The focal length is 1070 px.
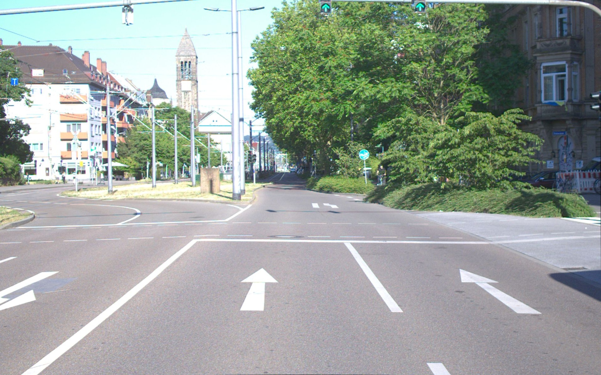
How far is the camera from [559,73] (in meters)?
63.6

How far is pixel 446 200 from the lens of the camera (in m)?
37.6

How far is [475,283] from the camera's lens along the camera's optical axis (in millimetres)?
14358

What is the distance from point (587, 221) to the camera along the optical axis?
26.8 metres

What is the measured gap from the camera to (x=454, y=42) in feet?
220

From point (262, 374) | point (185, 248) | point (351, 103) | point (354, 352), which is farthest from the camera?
point (351, 103)

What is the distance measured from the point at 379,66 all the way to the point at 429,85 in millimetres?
3452

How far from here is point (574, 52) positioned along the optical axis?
206 feet

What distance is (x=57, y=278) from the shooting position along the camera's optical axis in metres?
15.0

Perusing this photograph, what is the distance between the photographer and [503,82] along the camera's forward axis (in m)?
65.0

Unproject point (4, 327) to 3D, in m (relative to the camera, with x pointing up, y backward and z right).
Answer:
(-1.40, -10.48, -2.87)

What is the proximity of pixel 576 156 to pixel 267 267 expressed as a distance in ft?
132

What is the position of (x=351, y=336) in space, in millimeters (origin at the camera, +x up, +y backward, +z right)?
(-1395, -9845, 485)

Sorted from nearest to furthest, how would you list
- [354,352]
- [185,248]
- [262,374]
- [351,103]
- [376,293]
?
[262,374], [354,352], [376,293], [185,248], [351,103]

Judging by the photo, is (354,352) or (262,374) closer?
(262,374)

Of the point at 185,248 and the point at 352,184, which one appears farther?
the point at 352,184

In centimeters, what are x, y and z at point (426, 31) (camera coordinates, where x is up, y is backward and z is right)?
(917, -6491, 775)

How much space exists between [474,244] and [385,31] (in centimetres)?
4375

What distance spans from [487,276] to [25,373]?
28.3 feet

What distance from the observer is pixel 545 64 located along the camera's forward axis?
210 feet

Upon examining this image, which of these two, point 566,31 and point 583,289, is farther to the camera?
point 566,31

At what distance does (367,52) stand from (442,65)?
15.5ft

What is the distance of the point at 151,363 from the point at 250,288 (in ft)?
16.9
